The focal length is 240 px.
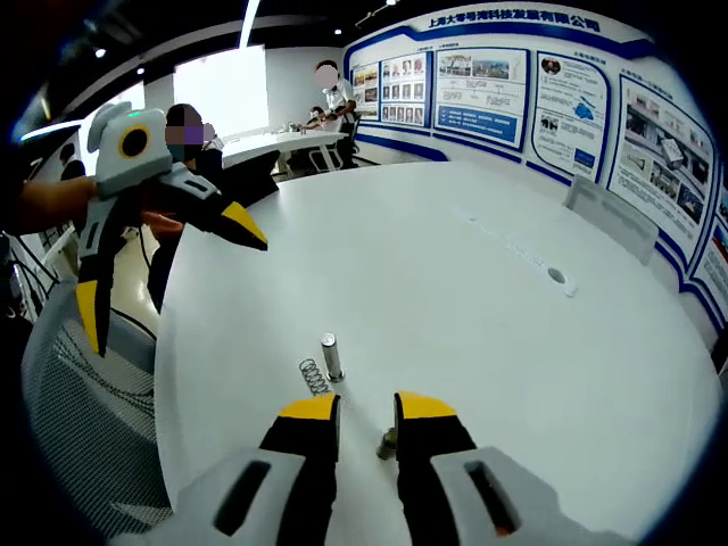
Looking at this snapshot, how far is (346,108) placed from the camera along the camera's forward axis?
2.06 m

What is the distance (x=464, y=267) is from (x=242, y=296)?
315 mm

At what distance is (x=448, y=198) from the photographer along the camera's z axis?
0.56m

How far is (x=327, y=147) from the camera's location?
6.769 feet

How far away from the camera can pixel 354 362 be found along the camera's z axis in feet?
0.72

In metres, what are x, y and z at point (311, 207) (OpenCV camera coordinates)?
(-0.125, -0.163, 0.502)

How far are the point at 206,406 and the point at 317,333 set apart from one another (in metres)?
0.14

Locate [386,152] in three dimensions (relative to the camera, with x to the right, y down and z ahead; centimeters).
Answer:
(28.2, -200.3, 335.5)

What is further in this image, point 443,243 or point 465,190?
point 465,190

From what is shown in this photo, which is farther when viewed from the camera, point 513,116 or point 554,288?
point 513,116

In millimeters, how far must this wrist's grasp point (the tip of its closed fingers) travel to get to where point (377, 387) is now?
81

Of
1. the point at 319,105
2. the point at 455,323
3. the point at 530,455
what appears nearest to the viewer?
the point at 530,455

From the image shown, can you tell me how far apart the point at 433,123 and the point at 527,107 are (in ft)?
4.08

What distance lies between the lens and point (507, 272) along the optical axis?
330 millimetres

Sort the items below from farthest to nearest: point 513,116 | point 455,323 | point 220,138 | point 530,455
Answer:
point 220,138 → point 513,116 → point 455,323 → point 530,455

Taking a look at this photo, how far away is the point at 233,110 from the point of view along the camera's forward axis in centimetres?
281.7

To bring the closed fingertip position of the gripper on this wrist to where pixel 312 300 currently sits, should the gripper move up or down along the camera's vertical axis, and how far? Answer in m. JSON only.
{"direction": "up", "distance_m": 0.039}

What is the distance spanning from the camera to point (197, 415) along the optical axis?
15.8 cm

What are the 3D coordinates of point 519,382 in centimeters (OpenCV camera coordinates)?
(15.3, 10.2, 19.3)

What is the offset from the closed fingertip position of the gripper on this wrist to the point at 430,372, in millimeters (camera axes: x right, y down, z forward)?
(55, 24, 85)

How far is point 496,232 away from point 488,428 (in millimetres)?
384

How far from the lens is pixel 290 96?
122.97 inches

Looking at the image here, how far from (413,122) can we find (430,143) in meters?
0.42

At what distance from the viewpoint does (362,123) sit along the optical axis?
11.595ft

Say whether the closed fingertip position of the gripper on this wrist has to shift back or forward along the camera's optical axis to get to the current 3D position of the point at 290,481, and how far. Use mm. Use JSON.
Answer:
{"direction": "back", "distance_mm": 82}

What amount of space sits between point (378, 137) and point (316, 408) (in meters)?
4.03

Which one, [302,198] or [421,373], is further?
[302,198]
